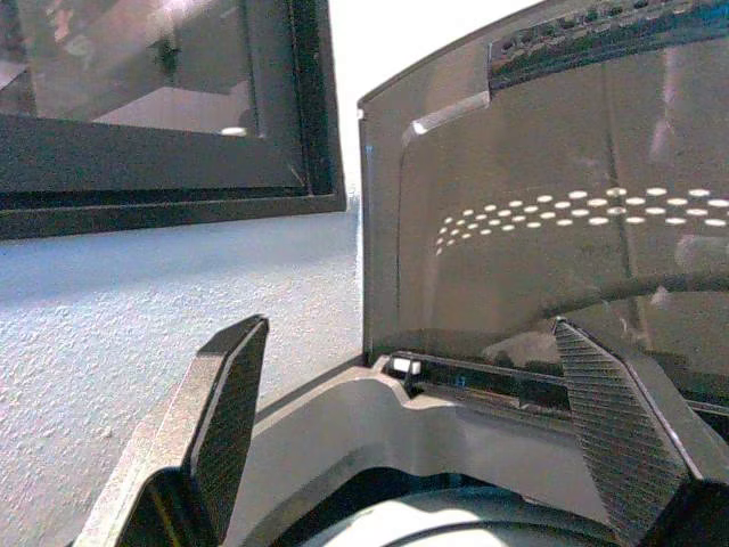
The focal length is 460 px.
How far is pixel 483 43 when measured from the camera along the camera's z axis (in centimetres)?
35.0

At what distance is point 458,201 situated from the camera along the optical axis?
1.269 ft

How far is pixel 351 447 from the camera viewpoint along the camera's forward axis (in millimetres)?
407

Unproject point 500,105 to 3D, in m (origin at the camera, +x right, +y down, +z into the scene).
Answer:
(0.100, -0.119, 0.348)

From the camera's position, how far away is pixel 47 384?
0.379m

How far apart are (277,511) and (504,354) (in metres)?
0.219

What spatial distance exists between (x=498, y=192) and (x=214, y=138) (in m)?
0.329

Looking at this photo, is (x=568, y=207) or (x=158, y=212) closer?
(x=568, y=207)

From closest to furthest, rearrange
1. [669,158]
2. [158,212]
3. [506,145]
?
[669,158] → [506,145] → [158,212]

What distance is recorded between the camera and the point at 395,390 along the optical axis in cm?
40.3

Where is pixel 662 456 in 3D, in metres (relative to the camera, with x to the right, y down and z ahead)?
(0.045, 0.030, 0.070)

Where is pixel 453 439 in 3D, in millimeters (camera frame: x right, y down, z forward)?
(73, 149, 389)

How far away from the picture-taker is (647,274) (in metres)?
0.316

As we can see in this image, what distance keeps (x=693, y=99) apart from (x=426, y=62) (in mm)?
197

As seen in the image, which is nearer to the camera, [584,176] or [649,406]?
[649,406]

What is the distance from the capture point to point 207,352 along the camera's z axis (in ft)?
0.298

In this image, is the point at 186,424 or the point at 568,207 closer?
the point at 186,424

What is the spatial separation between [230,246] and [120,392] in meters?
0.183

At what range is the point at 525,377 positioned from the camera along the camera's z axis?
0.362 m

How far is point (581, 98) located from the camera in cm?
31.1

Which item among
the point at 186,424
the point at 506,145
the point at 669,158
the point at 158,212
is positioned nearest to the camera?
the point at 186,424

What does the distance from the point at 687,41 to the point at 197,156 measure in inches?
17.31

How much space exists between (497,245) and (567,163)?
3.26 inches
